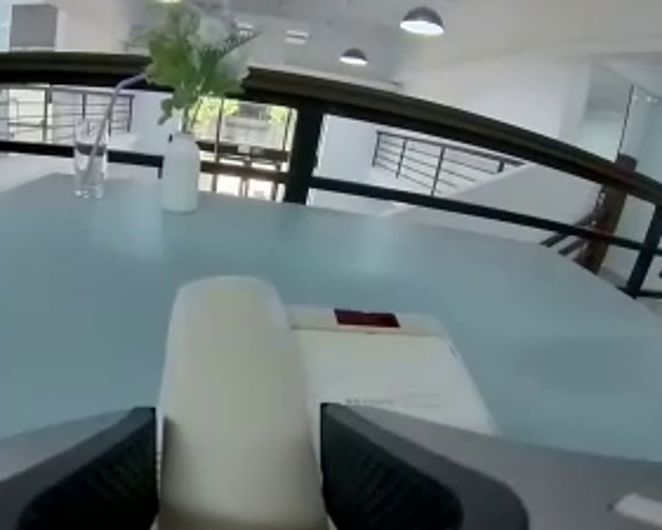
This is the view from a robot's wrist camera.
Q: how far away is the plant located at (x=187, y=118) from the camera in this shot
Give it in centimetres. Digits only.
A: 49.1
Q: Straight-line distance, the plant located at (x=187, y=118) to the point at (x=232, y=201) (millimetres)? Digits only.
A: 195
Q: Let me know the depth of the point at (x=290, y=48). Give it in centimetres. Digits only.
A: 541.8
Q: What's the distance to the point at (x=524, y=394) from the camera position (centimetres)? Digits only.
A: 30.4
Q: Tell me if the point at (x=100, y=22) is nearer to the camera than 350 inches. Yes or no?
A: Yes.
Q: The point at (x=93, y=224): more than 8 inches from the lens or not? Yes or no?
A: Yes.
